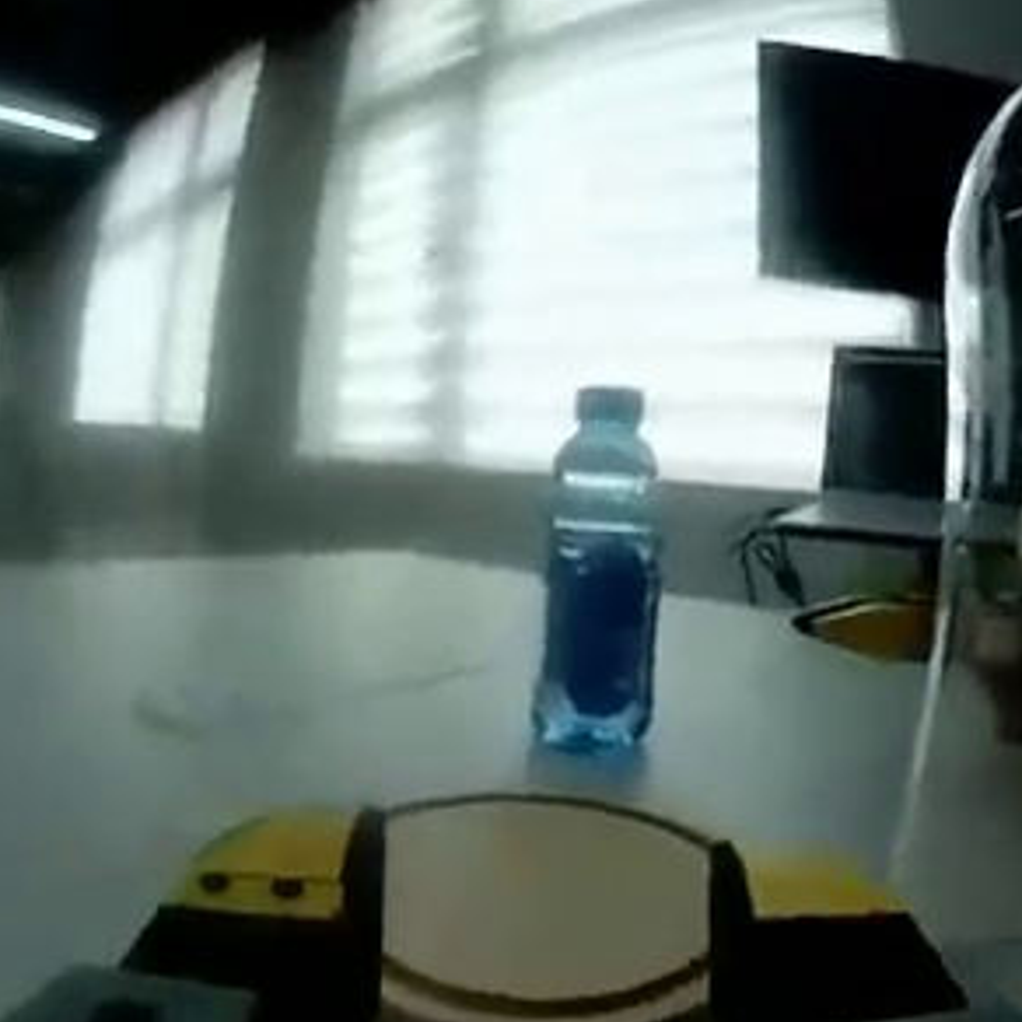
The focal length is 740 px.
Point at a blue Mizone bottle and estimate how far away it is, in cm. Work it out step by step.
Pixel: (596, 572)
Edge pixels: (542, 567), (658, 574)
Apparent size = √((658 − 542)² + (574 − 567)²) = 116 px
True size ≈ 6.5 cm
Distance from the camera = focal length × true size / apparent size = 740 × 6.5 / 116 = 41.5 cm
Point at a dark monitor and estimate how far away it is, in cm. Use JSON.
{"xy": [859, 169], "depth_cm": 90.0}
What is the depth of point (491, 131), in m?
1.831
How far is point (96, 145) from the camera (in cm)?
355.4
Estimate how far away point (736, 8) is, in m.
1.423
